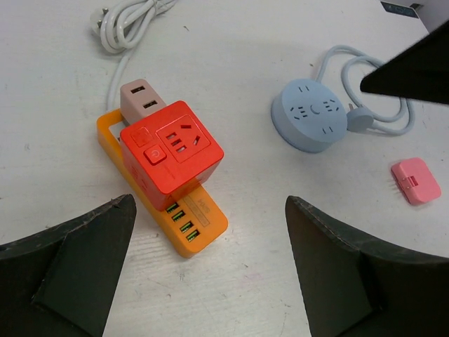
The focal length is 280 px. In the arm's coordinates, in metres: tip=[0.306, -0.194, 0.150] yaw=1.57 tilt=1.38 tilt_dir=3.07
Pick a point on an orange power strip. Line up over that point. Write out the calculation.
Orange power strip: at (193, 221)
Spot straight below the gripper: (167, 250)
Gap right in the image ≈ 0.017 m
Gap up in the image ≈ 0.021 m
Image right, in the arm's axes = (cos(yaw), sin(yaw)) = (cos(1.57), sin(1.57)) = (0.001, 1.000)
Image up, in the arm's axes = (-sin(yaw), cos(yaw)) = (-1.000, 0.001)
Move = gap right · image right + gap up · image up = 0.017 · (0.001, 1.000) + 0.021 · (-1.000, 0.001) = (-0.021, 0.017) m
Goal = tip + move = (0.306, -0.194) + (-0.021, 0.017) = (0.285, -0.177) m
Length of the move = √((-0.021)² + 0.017²) = 0.027 m
Already lined up (within 0.02 m)? 0.027 ≥ 0.02, so no
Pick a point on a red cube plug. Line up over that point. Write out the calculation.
Red cube plug: at (172, 154)
Spot straight below the gripper: (167, 250)
Gap right in the image ≈ -0.017 m
Gap up in the image ≈ 0.050 m
Image right, in the arm's axes = (cos(yaw), sin(yaw)) = (cos(1.57), sin(1.57)) = (0.001, 1.000)
Image up, in the arm's axes = (-sin(yaw), cos(yaw)) = (-1.000, 0.001)
Move = gap right · image right + gap up · image up = -0.017 · (0.001, 1.000) + 0.050 · (-1.000, 0.001) = (-0.050, -0.017) m
Goal = tip + move = (0.306, -0.194) + (-0.050, -0.017) = (0.256, -0.211) m
Length of the move = √((-0.050)² + (-0.017)²) = 0.053 m
Already lined up (within 0.02 m)? 0.053 ≥ 0.02, so no
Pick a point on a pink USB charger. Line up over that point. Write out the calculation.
Pink USB charger: at (415, 179)
Spot straight below the gripper: (167, 250)
Gap right in the image ≈ 0.335 m
Gap up in the image ≈ 0.116 m
Image right, in the arm's axes = (cos(yaw), sin(yaw)) = (cos(1.57), sin(1.57)) = (0.001, 1.000)
Image up, in the arm's axes = (-sin(yaw), cos(yaw)) = (-1.000, 0.001)
Move = gap right · image right + gap up · image up = 0.335 · (0.001, 1.000) + 0.116 · (-1.000, 0.001) = (-0.116, 0.335) m
Goal = tip + move = (0.306, -0.194) + (-0.116, 0.335) = (0.190, 0.141) m
Length of the move = √((-0.116)² + 0.335²) = 0.355 m
Already lined up (within 0.02 m)? 0.355 ≥ 0.02, so no
